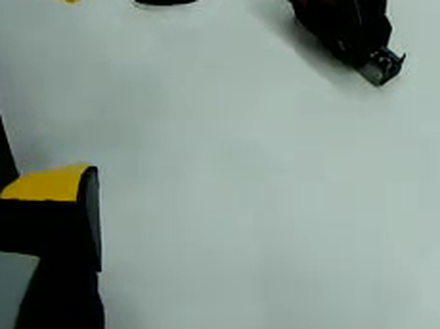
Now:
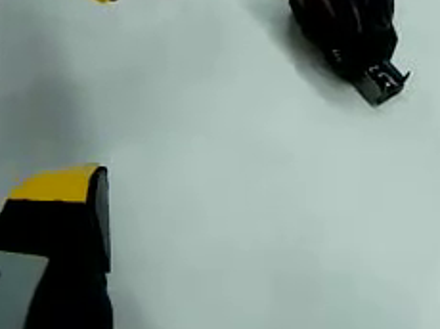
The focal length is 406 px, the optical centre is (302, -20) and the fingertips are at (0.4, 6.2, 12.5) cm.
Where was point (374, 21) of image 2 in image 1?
[370, 14]
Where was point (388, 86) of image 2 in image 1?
[389, 68]
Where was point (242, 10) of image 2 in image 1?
[249, 16]
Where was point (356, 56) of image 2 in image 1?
[358, 44]
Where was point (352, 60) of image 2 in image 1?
[355, 48]
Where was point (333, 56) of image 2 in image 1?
[338, 46]
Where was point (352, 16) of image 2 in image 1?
[353, 7]
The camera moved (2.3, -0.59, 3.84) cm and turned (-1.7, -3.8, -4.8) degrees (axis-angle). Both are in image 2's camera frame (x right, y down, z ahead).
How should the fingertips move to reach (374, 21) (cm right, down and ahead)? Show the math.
Match in image 1: (370, 14)
Lens distortion: too large to triangulate
Depth ≈ 25.3 cm
Right of the camera = (x − centre x) × depth / focal length = (374 − 302) × 25.3 / 406 = 4.5 cm
Down from the camera = (y − centre y) × depth / focal length = (21 − (-20)) × 25.3 / 406 = 2.6 cm
From the fingertips = (right, down, depth) − fingertips = (4.5, 2.6, 25.3) − (0.4, 6.2, 12.5) = (4.1, -3.6, 12.8) cm
Would closing now pinch that exact spot? no
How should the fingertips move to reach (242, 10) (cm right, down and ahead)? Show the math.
Match in image 1: (249, 16)
Lens distortion: small
With the camera's turn undone = (249, 16) rotated by (1.7, 3.8, 4.8) degrees = (274, 0)
Disparity in x = 274 − 242 = 32 px
Pixels from centre = 274 − 302 = -28 px
Depth = (focal length × move right − pixels from centre × move ahead) / disparity = (406 × 2.3 − (-28) × 3.84) / 32 = (933.8 − (-107.52)) / 32 = 1041.32 / 32 = 32.5 cm
Right of the camera = (x − centre x) × depth / focal length = (242 − 302) × 32.5 / 406 = -4.8 cm
Down from the camera = (y − centre y) × depth / focal length = (10 − (-20)) × 32.5 / 406 = 2.4 cm
From the fingertips = (right, down, depth) − fingertips = (-4.8, 2.4, 32.5) − (0.4, 6.2, 12.5) = (-5.2, -3.8, 20.0) cm
Would closing now pinch that exact spot? no
